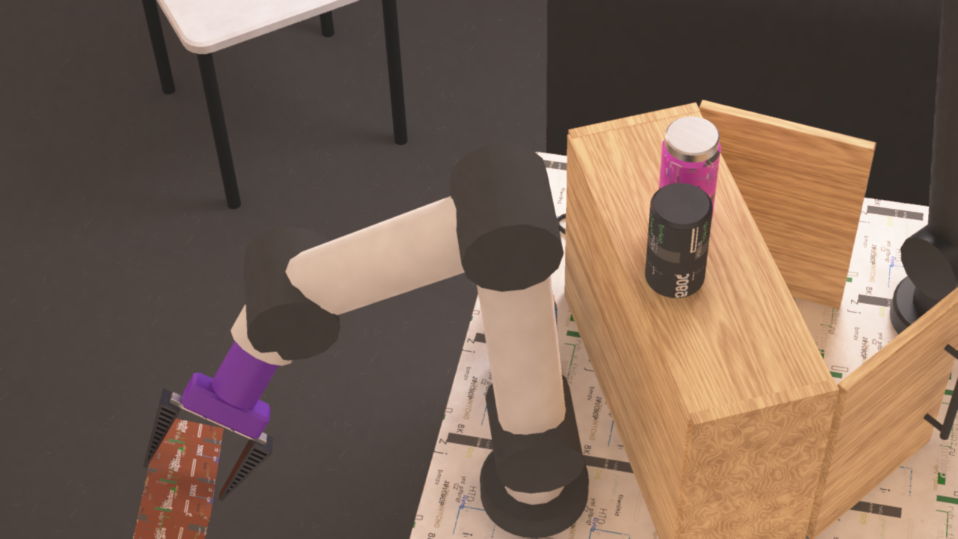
Does the can have a width larger than 10 cm?
Answer:
no
distance camera the box at [180, 483]
Tell me briefly.
Answer:
The camera is separated from the box at [180, 483] by 194 cm.
